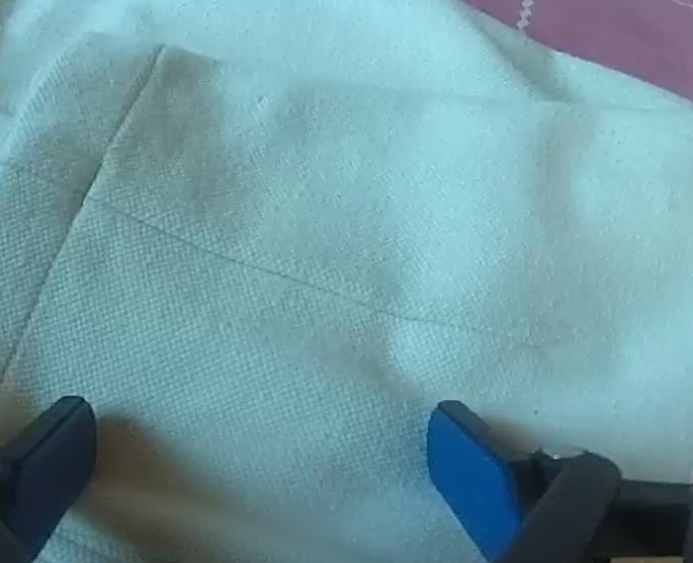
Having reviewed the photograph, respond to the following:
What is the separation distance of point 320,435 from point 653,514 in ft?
0.267

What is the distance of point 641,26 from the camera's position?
0.969 feet

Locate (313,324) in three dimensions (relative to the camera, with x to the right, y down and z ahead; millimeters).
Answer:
(-8, 10, 171)

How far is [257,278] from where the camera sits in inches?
6.96

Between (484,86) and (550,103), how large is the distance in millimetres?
23

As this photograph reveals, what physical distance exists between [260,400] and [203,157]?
0.070 metres

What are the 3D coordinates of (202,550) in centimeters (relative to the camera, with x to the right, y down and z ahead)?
(-2.7, 5.3, 14.0)

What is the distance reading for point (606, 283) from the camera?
18.9 centimetres

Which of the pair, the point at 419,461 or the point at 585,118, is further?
the point at 585,118

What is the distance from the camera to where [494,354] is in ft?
0.566

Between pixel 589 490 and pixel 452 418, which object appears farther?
pixel 452 418

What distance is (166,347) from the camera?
6.41 inches

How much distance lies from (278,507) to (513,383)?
6.0 centimetres

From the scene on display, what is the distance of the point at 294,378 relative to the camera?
0.163 m

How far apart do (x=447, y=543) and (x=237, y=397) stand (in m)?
0.054

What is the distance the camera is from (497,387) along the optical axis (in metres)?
0.168

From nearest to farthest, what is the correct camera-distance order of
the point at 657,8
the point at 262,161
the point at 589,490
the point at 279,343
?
the point at 589,490, the point at 279,343, the point at 262,161, the point at 657,8

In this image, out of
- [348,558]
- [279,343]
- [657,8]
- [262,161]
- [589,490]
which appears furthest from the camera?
[657,8]

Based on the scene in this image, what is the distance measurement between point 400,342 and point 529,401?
0.107ft

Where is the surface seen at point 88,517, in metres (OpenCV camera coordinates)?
(-0.050, 0.048, 0.140)

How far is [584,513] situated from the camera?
0.272ft

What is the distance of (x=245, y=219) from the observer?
7.31 inches

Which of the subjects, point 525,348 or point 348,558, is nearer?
point 348,558
